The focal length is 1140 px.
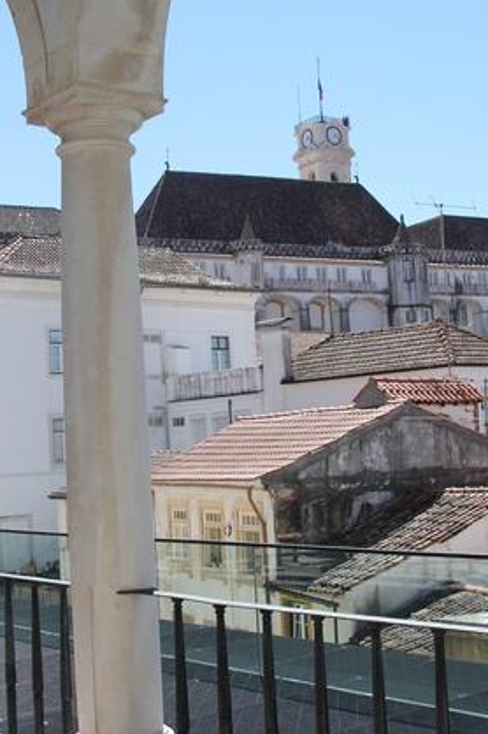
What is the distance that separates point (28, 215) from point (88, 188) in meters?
37.7

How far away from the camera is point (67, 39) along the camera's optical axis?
149 inches

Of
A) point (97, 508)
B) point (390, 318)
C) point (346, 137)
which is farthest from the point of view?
point (346, 137)

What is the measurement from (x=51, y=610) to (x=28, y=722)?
2.07 meters

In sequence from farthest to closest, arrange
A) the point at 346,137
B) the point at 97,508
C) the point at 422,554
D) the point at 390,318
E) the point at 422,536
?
the point at 346,137
the point at 390,318
the point at 422,536
the point at 422,554
the point at 97,508

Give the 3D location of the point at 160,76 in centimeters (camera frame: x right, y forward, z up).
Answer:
(-29, 389, 100)

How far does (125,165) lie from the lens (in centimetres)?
384

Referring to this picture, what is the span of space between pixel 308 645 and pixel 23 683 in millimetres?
1756

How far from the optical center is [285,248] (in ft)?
178

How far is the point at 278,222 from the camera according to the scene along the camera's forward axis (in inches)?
2192

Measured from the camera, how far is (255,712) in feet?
17.0

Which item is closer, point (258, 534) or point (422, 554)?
point (422, 554)

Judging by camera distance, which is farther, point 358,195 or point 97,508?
point 358,195

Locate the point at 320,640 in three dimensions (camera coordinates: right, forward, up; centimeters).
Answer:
(19, 292, -69)

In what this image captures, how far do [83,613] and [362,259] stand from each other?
53.0 m

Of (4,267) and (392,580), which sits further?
(4,267)

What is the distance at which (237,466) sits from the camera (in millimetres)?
15865

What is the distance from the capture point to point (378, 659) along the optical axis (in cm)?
276

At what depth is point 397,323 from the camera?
5603cm

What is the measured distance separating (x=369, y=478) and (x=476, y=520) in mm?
2795

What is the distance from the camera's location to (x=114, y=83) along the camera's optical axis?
378 cm

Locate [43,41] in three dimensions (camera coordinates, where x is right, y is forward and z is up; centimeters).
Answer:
(-69, 391, 113)

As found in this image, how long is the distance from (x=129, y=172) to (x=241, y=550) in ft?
9.31
